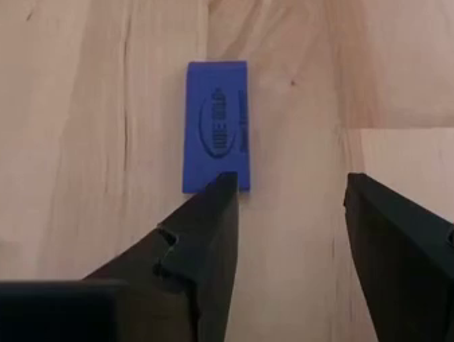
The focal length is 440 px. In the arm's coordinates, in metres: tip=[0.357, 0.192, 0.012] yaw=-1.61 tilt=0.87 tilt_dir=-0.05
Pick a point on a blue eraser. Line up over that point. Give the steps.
Blue eraser: at (215, 111)
Spot straight below the gripper: (288, 220)
Offset right in the picture ≈ -0.023 m
Offset up in the picture ≈ 0.033 m
Picture right, in the arm's axes = (cos(yaw), sin(yaw)) = (cos(-1.61), sin(-1.61)) = (-0.039, -0.999)
Picture up, in the arm's axes = (-sin(yaw), cos(yaw)) = (0.999, -0.039)
Move = offset right · picture right + offset up · picture up = -0.023 · (-0.039, -0.999) + 0.033 · (0.999, -0.039) = (0.034, 0.022) m
Target = tip + move = (0.357, 0.192) + (0.034, 0.022) = (0.391, 0.214) m
Distance to move = √(0.034² + 0.022²) = 0.040 m
Lined up before moving (within 0.02 m)? 0.040 ≥ 0.02, so no
